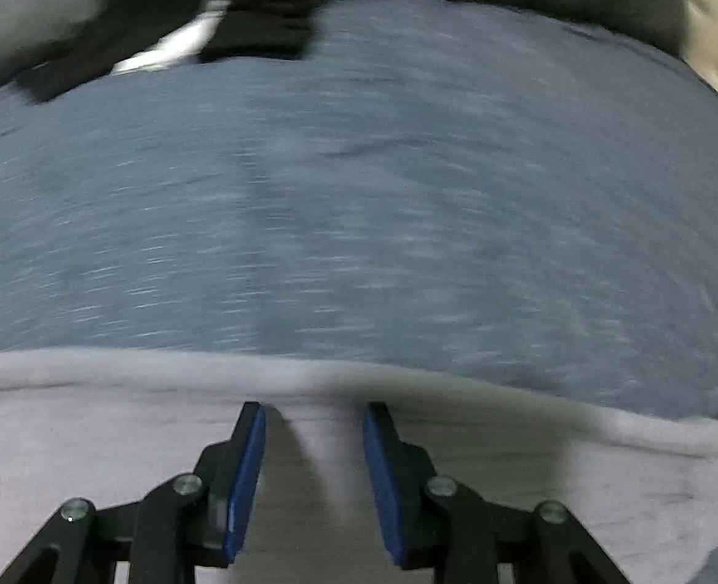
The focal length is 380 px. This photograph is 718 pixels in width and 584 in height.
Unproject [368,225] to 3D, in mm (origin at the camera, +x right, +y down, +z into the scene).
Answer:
(5, -32, 180)

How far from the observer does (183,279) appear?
6.37 inches

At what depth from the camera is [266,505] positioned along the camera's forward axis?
112 millimetres

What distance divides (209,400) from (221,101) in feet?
0.721

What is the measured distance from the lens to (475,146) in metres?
0.217

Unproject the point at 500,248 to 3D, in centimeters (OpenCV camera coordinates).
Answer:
(6.9, -2.2, 17.5)

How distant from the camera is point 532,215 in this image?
189 mm

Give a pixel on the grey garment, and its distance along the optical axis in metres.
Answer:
(8, 450), 0.098 metres

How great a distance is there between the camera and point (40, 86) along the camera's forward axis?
0.284 m

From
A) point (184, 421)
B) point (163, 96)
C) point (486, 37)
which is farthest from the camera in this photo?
point (486, 37)

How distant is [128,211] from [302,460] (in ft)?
0.550

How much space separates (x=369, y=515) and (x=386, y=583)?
0.087 ft

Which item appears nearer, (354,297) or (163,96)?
(354,297)

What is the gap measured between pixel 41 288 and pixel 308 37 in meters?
0.311

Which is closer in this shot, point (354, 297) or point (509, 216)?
point (354, 297)

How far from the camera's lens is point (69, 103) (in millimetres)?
266

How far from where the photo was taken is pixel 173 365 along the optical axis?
130mm

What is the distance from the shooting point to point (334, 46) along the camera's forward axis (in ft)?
0.962
